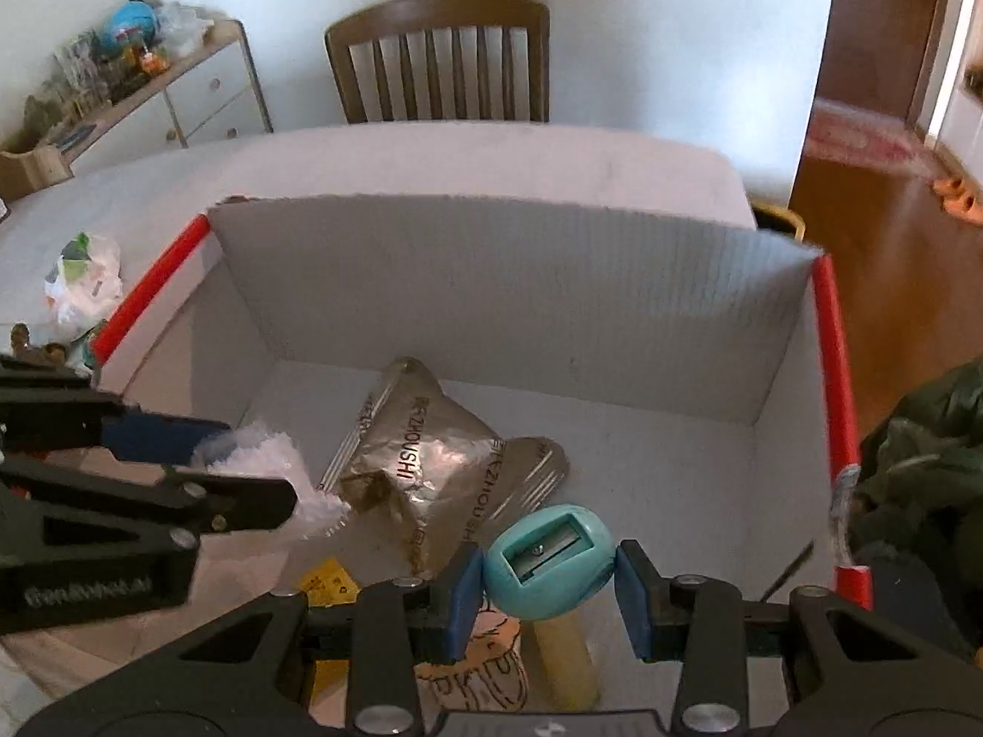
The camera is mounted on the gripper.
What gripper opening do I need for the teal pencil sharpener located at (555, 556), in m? Looks like 0.034 meters.
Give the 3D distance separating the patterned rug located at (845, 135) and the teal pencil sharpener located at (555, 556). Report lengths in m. My estimate is 2.682 meters.
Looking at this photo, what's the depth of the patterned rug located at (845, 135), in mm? 2032 millimeters.
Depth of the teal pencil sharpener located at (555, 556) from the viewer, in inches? About 5.5 inches from the camera.
